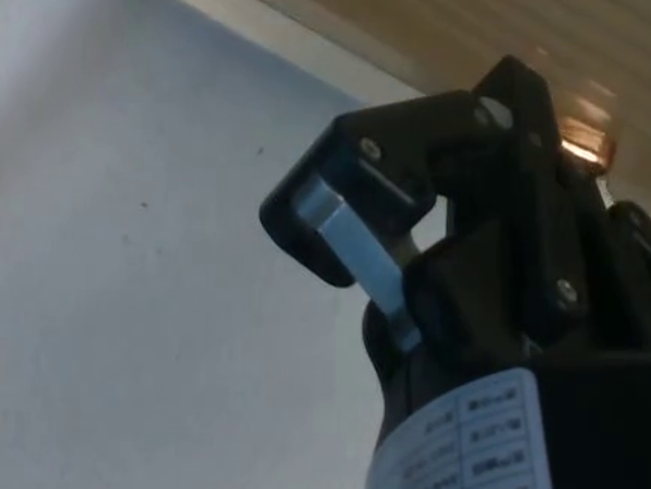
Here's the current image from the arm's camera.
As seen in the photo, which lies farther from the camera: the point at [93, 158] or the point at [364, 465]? The point at [364, 465]
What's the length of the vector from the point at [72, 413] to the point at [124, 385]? ~3.8 centimetres
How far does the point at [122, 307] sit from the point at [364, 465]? ~19.6 centimetres
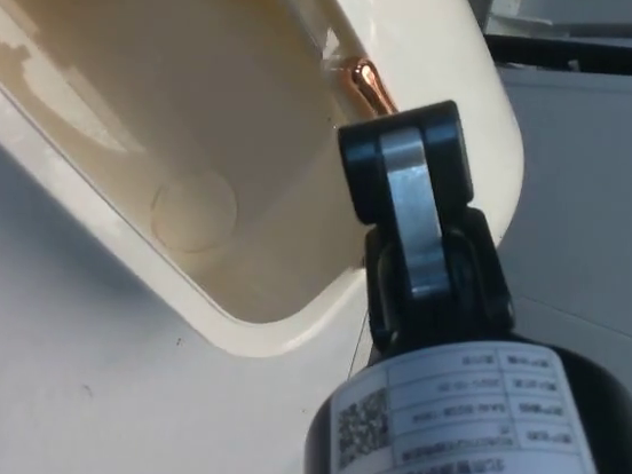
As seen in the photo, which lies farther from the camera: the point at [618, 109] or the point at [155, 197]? The point at [618, 109]
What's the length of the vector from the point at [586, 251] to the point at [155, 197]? ~85.7 centimetres
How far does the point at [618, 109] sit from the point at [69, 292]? ~95.5 centimetres
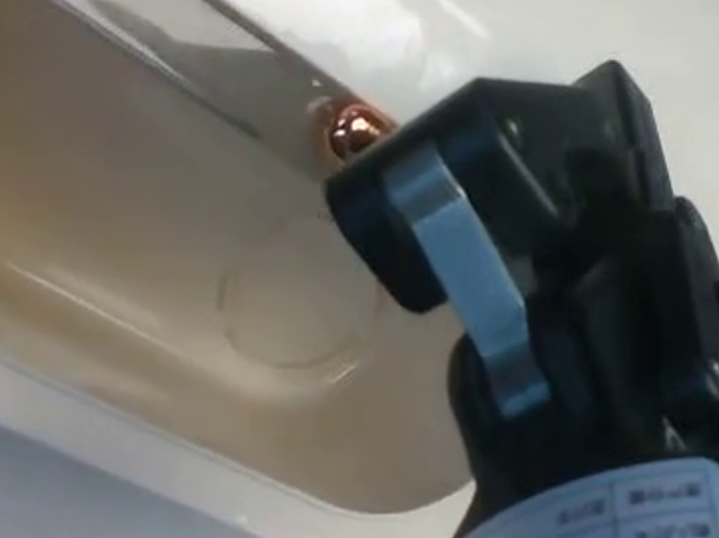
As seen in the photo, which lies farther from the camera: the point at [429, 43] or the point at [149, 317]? The point at [149, 317]
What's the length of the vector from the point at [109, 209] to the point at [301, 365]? ~10.8 centimetres
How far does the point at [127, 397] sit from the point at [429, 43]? ~20.1 centimetres
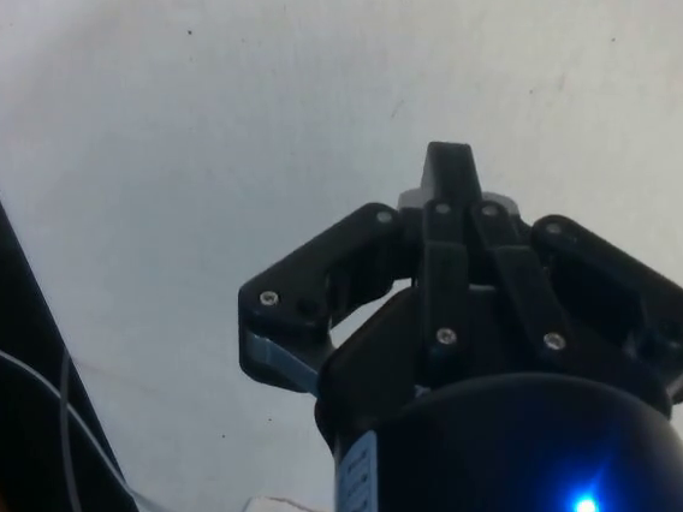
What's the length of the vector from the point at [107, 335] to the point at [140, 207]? ~14.9 centimetres
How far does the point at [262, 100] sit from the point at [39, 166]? ~17.5 centimetres
